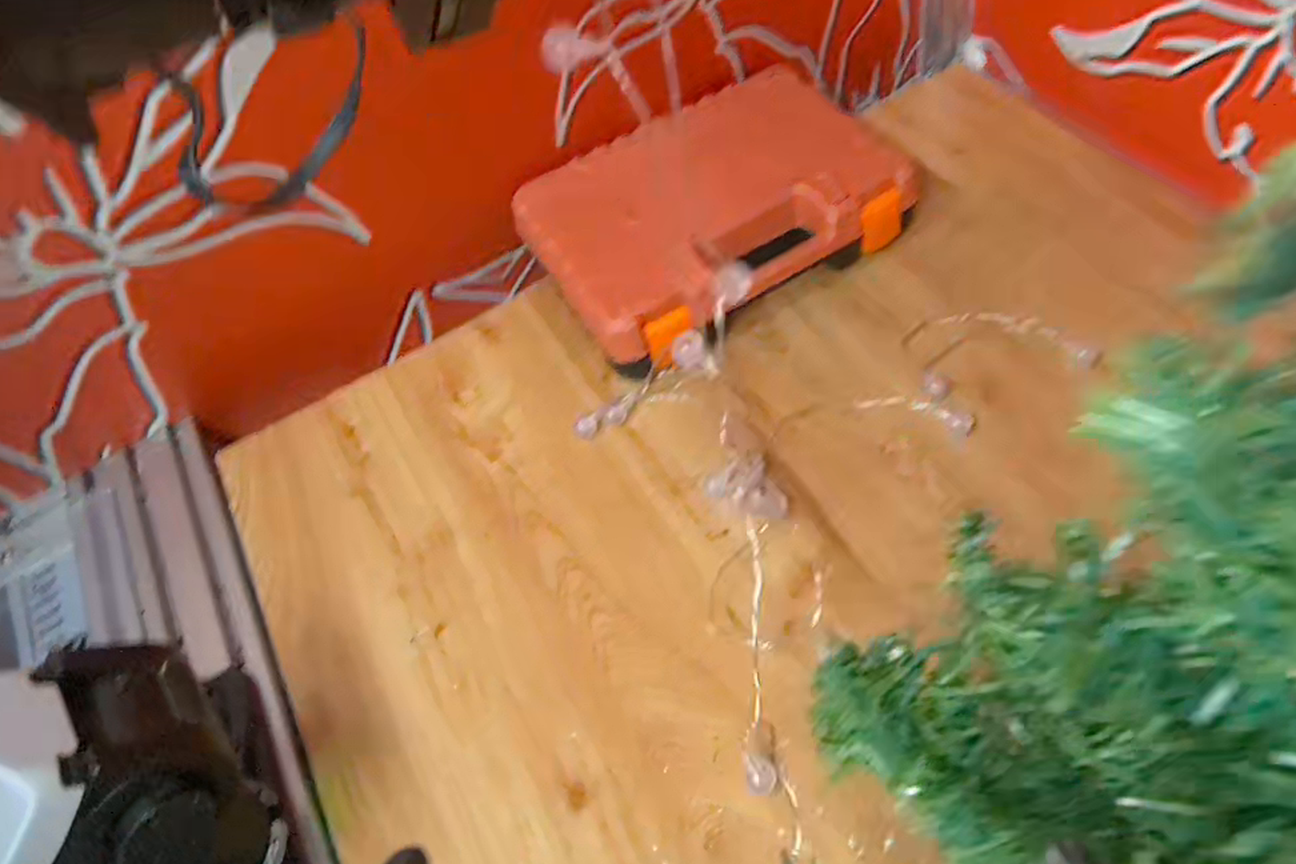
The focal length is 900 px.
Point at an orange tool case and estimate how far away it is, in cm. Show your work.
Position in the image: (755, 182)
Endpoints: (562, 294), (864, 128)
Size in the image = √((864 - 562)² + (294 - 128)²) = 345 px
Actual size ≈ 26.8 cm
Depth = focal length × actual size / size in the image = 900 × 26.8 / 345 = 69.9 cm
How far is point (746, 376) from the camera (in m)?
0.64
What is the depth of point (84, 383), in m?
0.61
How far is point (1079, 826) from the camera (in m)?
0.21
